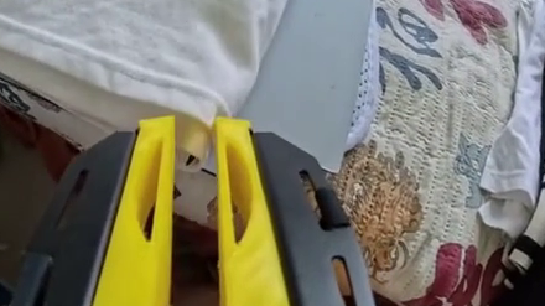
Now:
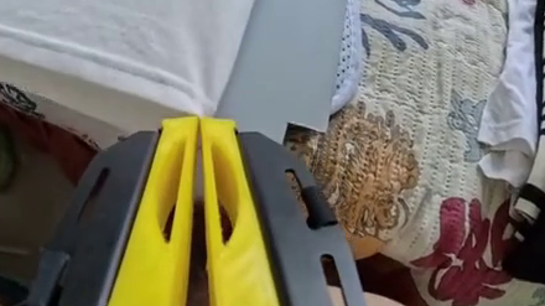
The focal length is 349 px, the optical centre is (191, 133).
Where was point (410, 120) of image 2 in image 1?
[418, 163]
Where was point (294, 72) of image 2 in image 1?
[311, 106]
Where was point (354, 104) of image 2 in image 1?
[366, 143]
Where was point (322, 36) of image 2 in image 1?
[341, 69]
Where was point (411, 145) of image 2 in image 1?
[417, 188]
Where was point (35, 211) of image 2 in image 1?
[15, 206]
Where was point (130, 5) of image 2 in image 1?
[145, 17]
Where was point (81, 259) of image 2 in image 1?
on the gripper
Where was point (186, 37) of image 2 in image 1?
[204, 60]
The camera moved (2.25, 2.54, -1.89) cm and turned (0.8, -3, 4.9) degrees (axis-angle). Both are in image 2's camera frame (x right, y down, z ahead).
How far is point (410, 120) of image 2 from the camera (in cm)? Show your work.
Match in image 1: (418, 163)
Lens distortion: too large to triangulate
Estimated depth ≈ 30.5 cm
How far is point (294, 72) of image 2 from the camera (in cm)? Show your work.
Match in image 1: (311, 106)
Lens distortion: small
Corrected for the turn = (311, 106) rotated by (-0.8, 3, -4.9) degrees = (329, 99)
Parallax in x = 329 - 294 = 35 px
Pixels from centre = 329 - 191 = 138 px
Depth = (focal length * move right - pixels from centre * move ahead) / parallax = (349 * 2.25 - 138 * (-1.89)) / 35 = (785.25 - (-260.82)) / 35 = 1046.07 / 35 = 29.9 cm
